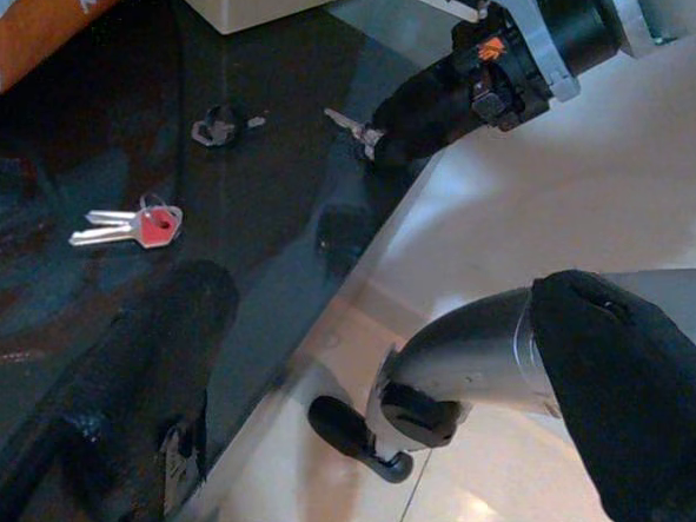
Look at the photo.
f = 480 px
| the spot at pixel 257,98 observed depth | 322 mm |
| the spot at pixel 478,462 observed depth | 816 mm |
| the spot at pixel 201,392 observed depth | 83 mm |
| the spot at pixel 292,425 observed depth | 769 mm |
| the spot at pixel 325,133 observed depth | 322 mm |
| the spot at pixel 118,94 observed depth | 291 mm |
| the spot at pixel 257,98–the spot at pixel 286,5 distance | 98 mm |
